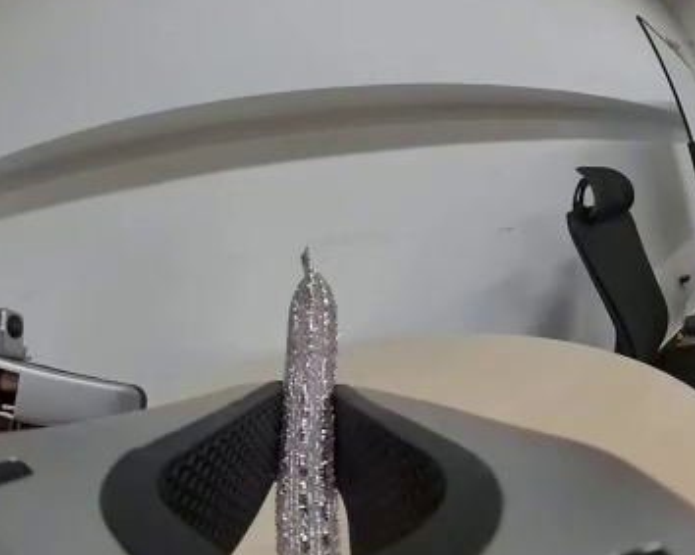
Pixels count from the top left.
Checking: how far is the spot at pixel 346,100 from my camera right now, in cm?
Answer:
Estimated at 82.0 centimetres.
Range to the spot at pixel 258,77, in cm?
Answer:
Its depth is about 68.2 centimetres.
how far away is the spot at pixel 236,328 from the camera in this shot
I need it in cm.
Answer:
It's about 82.7 centimetres away.
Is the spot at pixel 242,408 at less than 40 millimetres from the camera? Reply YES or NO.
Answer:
NO
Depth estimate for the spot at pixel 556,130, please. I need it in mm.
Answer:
It's 1123 millimetres away.
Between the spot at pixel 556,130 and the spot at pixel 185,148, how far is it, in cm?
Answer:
approx 153.1 centimetres
